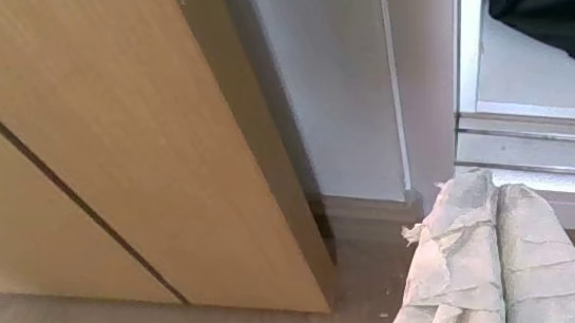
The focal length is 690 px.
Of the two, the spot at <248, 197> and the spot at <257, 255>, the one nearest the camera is the spot at <248, 197>.
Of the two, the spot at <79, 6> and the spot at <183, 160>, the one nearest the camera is the spot at <79, 6>.
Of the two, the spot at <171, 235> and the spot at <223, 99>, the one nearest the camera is the spot at <223, 99>.
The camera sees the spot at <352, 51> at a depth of 20.8 in.
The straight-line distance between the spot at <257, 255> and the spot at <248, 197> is 4.4 in.
